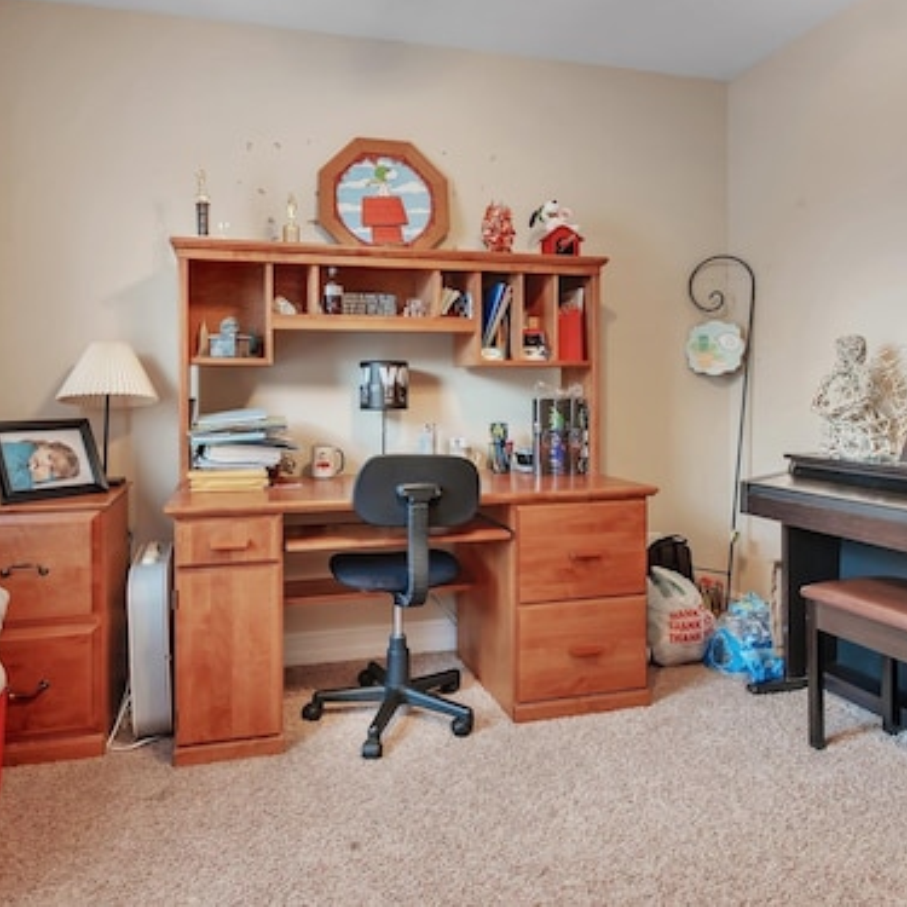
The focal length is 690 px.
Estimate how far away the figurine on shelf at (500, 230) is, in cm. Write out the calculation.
Endpoints: (498, 201), (498, 252)
Actual span ~ 20.5 cm
Span in the image = 252 - 201 = 51 px
Depth = focal length * actual span / span in the image = 690 * 20.5 / 51 = 277.4 cm
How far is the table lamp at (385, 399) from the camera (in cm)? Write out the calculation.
Endpoints: (384, 359), (381, 453)
Actual span ~ 36.3 cm
Span in the image = sqrt((384 - 381)**2 + (453 - 359)**2) = 94 px
Depth = focal length * actual span / span in the image = 690 * 36.3 / 94 = 266.5 cm
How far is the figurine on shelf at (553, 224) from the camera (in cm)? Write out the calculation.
Endpoints: (555, 199), (555, 255)
Actual span ~ 23.2 cm
Span in the image = 255 - 199 = 56 px
Depth = focal length * actual span / span in the image = 690 * 23.2 / 56 = 285.9 cm
